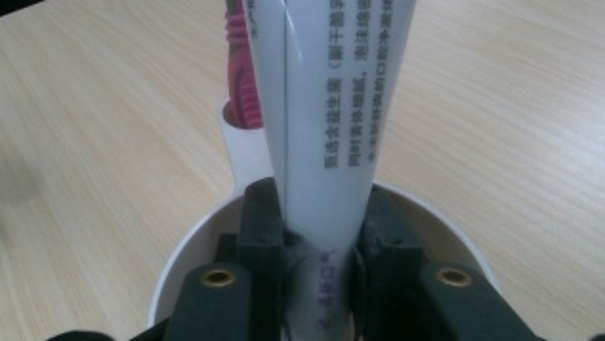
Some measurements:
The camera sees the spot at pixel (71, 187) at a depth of 246 millimeters.
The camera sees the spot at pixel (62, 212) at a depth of 233 millimeters.
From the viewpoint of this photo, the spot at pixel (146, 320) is 188 millimeters away.
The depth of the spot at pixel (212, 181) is 244 millimeters.
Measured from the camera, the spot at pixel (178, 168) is 253 millimeters away.
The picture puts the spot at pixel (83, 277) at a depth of 204 millimeters.
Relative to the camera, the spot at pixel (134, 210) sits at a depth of 232 millimeters.
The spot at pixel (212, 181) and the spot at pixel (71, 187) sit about 89 millimeters from each other.
